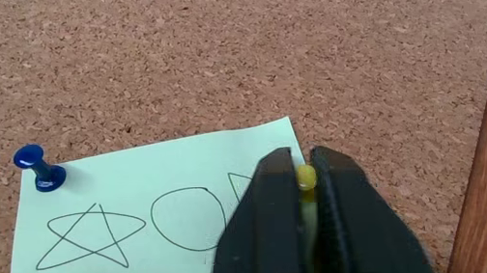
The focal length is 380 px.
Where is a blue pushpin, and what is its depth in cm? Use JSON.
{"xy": [28, 158], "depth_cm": 9.0}
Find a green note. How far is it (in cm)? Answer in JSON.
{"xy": [114, 248], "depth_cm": 9.0}
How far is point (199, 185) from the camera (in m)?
0.10
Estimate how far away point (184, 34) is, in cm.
13.7
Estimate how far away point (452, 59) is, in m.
0.14
